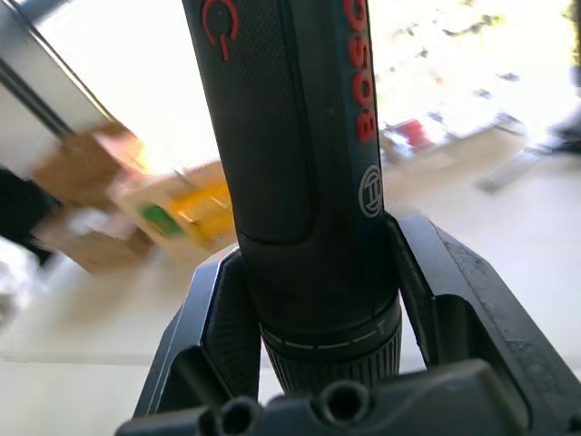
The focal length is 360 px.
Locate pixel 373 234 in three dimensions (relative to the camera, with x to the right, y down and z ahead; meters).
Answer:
(0.017, 0.004, 0.074)

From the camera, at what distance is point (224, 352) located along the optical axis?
66 millimetres

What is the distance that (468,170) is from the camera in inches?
15.05

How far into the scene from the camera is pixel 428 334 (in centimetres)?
6.2

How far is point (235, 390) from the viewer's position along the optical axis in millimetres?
67

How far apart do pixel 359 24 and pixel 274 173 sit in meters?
0.030

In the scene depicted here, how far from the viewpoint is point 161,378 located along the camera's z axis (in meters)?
0.059

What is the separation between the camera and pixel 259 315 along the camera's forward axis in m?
0.085

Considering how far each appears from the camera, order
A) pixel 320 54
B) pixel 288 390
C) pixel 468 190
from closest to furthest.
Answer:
pixel 320 54 → pixel 288 390 → pixel 468 190

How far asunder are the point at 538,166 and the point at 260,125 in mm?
388

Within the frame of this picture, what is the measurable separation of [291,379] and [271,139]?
0.060 m

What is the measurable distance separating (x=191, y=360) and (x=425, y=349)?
0.042 meters

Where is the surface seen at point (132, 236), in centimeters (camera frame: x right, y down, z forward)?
(-21.7, 2.8, 48.5)

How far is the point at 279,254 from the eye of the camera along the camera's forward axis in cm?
7.4

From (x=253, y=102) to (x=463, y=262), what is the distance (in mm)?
47

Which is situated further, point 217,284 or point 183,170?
point 183,170

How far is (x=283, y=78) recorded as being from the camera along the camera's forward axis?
2.34 inches

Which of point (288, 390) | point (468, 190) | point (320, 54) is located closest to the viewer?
point (320, 54)

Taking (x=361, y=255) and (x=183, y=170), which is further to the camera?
(x=183, y=170)

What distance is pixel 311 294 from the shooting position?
7.5cm

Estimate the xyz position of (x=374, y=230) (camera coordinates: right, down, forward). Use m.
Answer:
(0.017, 0.003, 0.074)

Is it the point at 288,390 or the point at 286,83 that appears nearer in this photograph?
the point at 286,83

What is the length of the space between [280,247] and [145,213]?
39.1 centimetres
